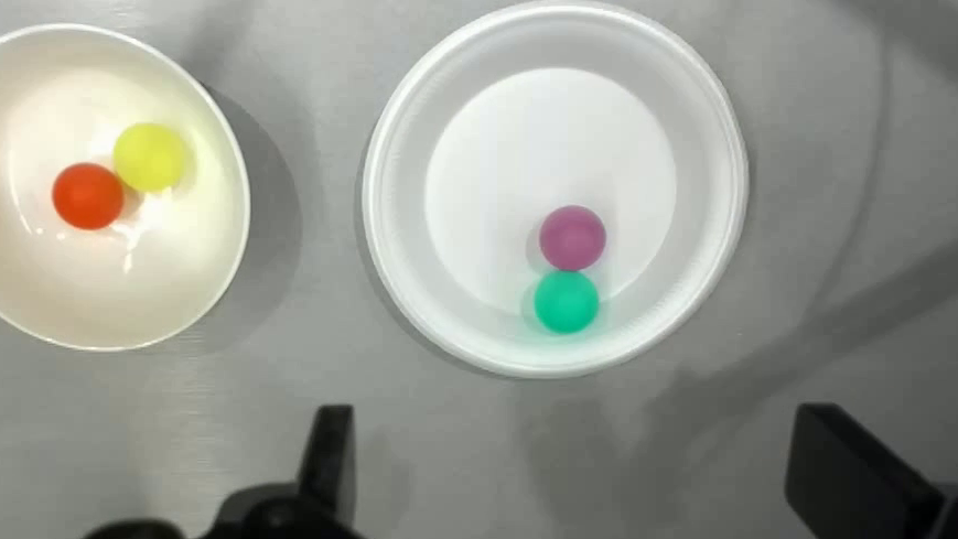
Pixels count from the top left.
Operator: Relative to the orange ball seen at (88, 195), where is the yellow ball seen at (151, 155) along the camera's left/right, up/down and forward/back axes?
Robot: Right 3.9 centimeters, up 2.1 centimeters, back 0.9 centimeters
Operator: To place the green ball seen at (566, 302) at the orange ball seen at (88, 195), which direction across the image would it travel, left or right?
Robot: Left
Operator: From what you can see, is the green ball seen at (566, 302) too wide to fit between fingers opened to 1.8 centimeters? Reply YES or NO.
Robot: YES
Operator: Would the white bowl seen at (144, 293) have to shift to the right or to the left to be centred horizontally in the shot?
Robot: Right
